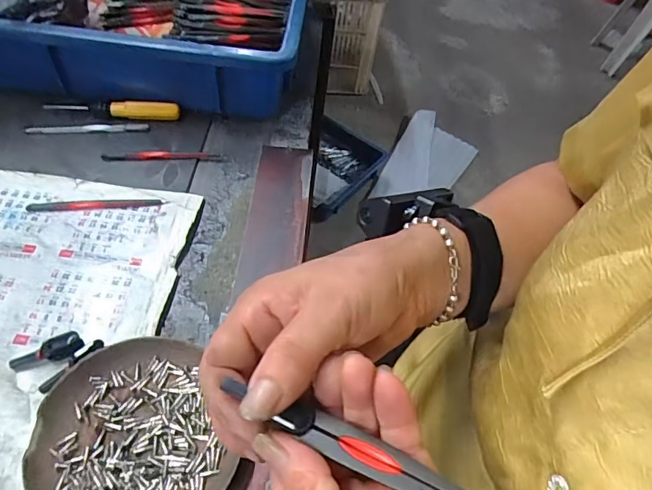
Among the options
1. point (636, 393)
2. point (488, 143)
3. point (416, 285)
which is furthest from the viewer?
point (488, 143)

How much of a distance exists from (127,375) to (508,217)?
264mm

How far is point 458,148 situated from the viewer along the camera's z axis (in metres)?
1.496

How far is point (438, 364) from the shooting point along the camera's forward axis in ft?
1.148

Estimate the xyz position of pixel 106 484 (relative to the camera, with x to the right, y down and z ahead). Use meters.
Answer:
(-0.120, 0.131, 0.256)

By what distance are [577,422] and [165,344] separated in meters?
0.236

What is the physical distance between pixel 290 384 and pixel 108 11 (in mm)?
568

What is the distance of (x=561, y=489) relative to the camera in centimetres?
19.2

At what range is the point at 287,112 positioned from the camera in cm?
48.2

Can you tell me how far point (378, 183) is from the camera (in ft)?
4.515

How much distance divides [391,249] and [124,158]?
297mm

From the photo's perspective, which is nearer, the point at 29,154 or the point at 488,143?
the point at 29,154

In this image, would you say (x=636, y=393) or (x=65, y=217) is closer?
(x=636, y=393)

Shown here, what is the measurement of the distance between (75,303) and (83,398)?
77mm

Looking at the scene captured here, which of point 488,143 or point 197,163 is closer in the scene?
point 197,163

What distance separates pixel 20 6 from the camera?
1.436 ft

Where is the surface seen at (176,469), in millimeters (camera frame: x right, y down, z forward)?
(-85, 127, 265)

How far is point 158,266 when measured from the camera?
35.2cm

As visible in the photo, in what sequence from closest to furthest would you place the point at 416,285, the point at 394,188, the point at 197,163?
the point at 416,285 → the point at 197,163 → the point at 394,188

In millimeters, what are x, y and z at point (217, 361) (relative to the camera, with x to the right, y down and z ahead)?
(-49, 53, 212)

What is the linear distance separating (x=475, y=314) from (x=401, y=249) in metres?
0.076

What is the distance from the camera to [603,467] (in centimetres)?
18.1

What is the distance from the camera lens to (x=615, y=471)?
0.177 m
